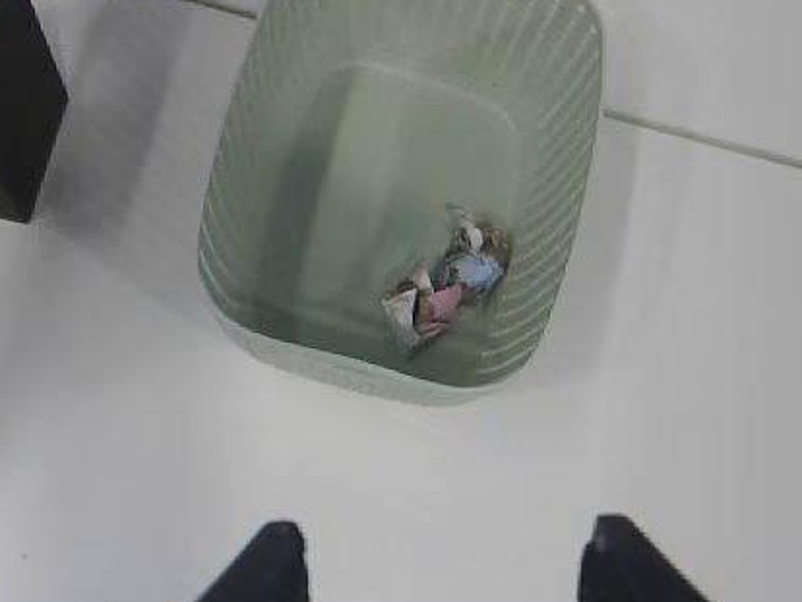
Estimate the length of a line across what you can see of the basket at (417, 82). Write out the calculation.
Physical size ≈ 15.9 cm
Edges: (229, 110), (583, 199)
Size in pixels = sqrt((583 - 229)^2 + (199 - 110)^2) = 365 px
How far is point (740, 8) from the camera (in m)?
0.567
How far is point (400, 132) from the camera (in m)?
0.507
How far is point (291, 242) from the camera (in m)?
0.479
